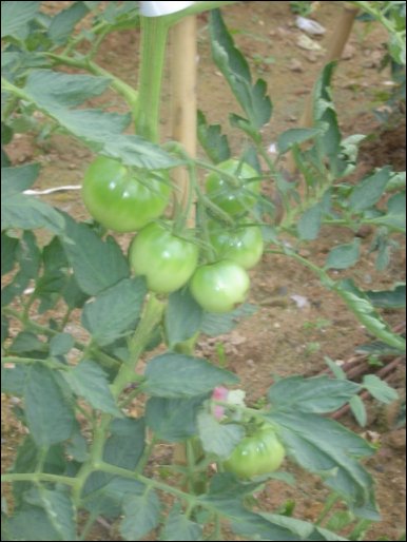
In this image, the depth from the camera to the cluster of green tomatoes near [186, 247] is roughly 106.1cm.
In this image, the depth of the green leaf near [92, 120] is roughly 94.4cm.
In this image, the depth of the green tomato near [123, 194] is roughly 104.6cm.
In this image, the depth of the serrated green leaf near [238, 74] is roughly 120.7cm.
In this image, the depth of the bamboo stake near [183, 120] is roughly 118.4cm.
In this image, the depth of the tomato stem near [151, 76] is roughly 108.0cm.
